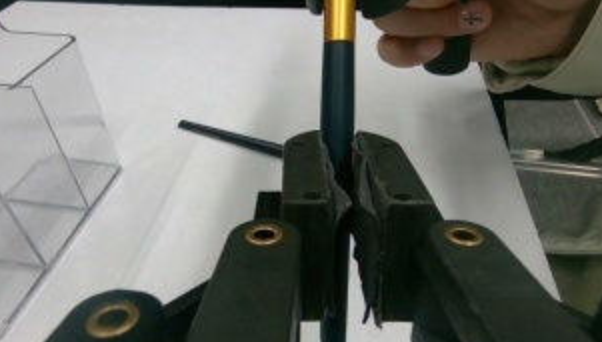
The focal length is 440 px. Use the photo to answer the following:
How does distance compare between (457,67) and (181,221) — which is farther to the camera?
(181,221)

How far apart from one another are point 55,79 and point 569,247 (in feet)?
1.047

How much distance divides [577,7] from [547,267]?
0.130 metres

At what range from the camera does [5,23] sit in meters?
0.469

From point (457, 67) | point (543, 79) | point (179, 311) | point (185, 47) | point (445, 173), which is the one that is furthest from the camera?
point (185, 47)

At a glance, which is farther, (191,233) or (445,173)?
(445,173)

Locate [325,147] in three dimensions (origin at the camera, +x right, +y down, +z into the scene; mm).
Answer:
(6, -6, 108)

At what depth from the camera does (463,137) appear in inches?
11.93

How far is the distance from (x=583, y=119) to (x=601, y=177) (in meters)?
0.374

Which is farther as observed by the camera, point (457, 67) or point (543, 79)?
point (543, 79)

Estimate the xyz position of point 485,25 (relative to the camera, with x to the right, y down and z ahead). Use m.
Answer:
(0.081, -0.064, 0.192)

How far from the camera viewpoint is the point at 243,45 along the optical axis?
16.36 inches

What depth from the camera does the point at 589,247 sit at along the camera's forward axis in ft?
0.894

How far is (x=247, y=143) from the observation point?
294 millimetres

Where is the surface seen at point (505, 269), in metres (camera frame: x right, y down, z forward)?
(0.031, 0.015, 0.066)

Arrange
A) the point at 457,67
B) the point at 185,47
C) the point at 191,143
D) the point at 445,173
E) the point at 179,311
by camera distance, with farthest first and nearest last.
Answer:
the point at 185,47 → the point at 191,143 → the point at 445,173 → the point at 457,67 → the point at 179,311

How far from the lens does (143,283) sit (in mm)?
214

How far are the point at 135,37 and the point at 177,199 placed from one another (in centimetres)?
24.5

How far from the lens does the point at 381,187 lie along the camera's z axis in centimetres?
8.8

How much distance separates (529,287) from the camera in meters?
0.061

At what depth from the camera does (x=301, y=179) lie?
0.091 metres

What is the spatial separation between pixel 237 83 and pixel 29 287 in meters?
0.216

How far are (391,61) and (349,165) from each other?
12.2 cm
